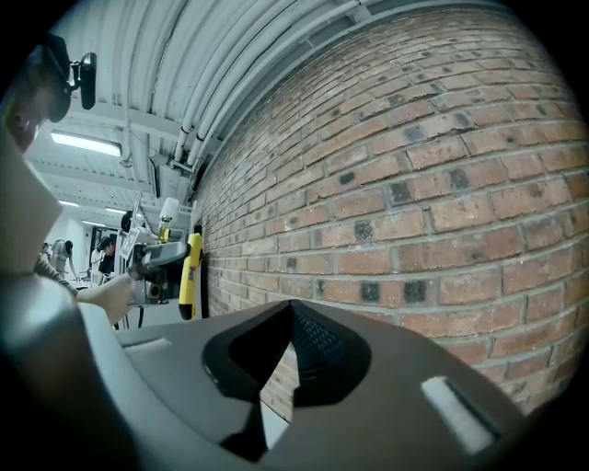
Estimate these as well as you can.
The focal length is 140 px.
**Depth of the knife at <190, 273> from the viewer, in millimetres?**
194 millimetres.

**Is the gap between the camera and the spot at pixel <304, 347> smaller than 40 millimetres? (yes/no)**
No.

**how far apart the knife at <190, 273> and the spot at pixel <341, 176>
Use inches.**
14 inches.

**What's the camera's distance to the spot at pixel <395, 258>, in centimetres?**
21 centimetres.

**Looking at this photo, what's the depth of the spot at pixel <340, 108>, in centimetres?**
31 centimetres.

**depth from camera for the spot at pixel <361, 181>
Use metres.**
0.27 metres.

